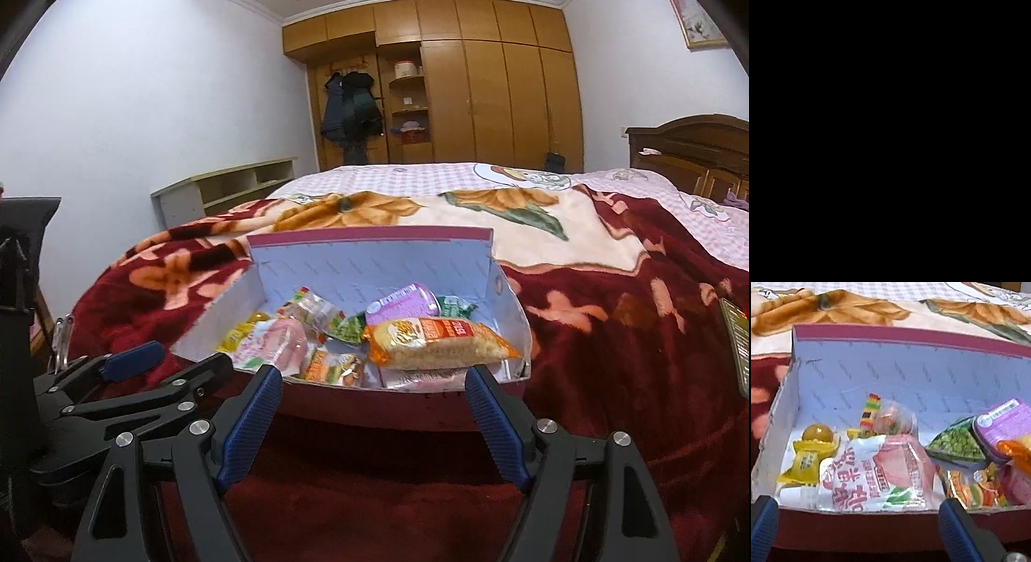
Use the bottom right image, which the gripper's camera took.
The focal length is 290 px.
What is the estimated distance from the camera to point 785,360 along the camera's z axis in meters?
0.351

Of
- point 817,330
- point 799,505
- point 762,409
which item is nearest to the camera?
point 799,505

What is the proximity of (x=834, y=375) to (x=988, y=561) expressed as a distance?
23.0cm

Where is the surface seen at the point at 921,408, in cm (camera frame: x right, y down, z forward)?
(3.2, -1.4, 30.7)

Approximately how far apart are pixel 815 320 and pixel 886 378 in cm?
33.7

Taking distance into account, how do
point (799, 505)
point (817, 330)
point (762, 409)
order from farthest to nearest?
point (762, 409) > point (817, 330) > point (799, 505)

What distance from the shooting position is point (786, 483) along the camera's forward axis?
0.192 meters

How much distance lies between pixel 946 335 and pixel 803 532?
0.207 m

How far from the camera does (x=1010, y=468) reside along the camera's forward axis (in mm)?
207

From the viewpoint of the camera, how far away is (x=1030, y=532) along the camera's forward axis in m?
0.175

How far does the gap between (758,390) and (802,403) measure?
5.7cm

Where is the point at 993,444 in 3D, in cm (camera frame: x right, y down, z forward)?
(8.0, 1.7, 21.5)

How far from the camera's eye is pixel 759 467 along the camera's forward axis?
0.502 feet

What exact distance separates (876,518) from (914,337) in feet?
0.572

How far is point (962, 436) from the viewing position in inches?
9.07

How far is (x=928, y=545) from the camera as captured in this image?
0.167 m

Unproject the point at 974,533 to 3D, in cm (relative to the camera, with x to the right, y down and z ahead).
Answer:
(2.9, 3.8, 9.1)

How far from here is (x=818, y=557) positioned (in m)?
0.160

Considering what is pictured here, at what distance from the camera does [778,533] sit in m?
0.147

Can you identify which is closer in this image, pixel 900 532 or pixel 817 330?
pixel 900 532

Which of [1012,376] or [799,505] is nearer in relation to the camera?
[799,505]

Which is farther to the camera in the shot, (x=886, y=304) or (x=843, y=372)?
(x=886, y=304)

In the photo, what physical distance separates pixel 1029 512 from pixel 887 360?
0.599ft
